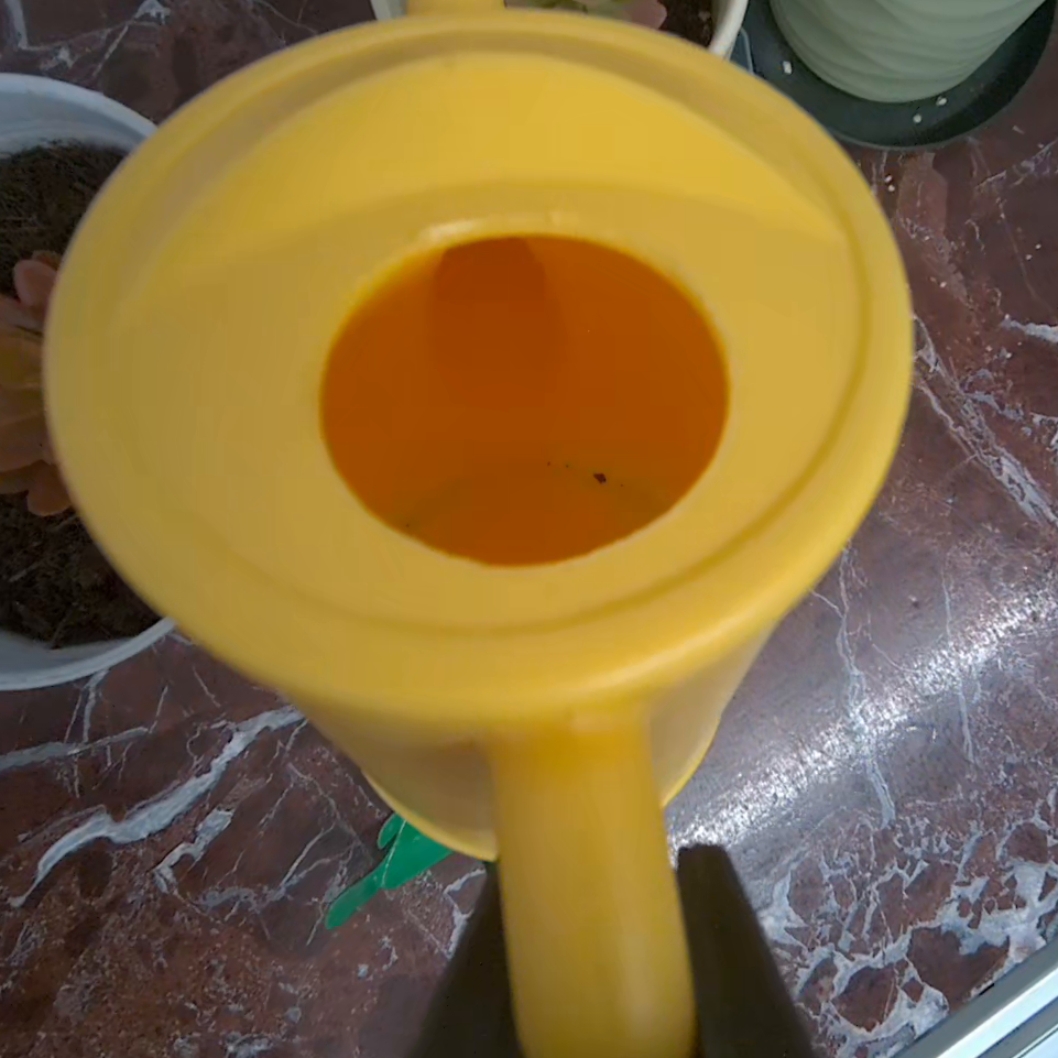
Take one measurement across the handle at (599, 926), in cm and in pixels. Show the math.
Real size ≈ 1.4 cm
Edge pixels: (505, 940), (680, 915)
Size in pixels = sqrt((680 - 505)^2 + (940 - 915)^2) = 177 px
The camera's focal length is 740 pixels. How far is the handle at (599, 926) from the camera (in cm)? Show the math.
Depth = focal length * real size / size in pixels = 740 * 1.4 / 177 = 5.9 cm
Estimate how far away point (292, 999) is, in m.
0.281
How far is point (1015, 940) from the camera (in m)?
0.292
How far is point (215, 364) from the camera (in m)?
0.071
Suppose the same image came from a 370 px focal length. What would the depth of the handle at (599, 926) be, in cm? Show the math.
Depth = focal length * real size / size in pixels = 370 * 1.4 / 177 = 2.9 cm
